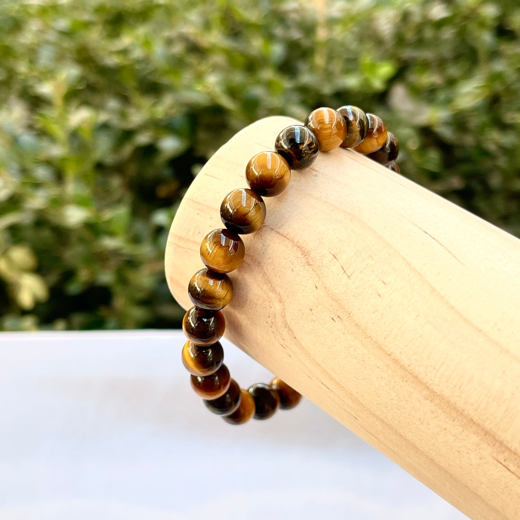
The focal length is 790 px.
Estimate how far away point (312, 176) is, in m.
0.14
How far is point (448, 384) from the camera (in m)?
0.12
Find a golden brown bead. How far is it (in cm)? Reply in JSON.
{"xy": [267, 173], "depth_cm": 13.9}
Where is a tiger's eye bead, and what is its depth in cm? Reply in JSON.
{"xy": [243, 211], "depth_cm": 13.6}
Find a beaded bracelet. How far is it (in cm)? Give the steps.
Location: (231, 253)
Edge pixels: (200, 396), (325, 110)
Size in the image = √((325 − 200)² + (396 − 110)²) = 312 px
Actual size ≈ 5.8 cm
Distance = focal length × actual size ÷ size in the image = 790 × 5.8 ÷ 312 = 14.7 cm
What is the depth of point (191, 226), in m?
0.15
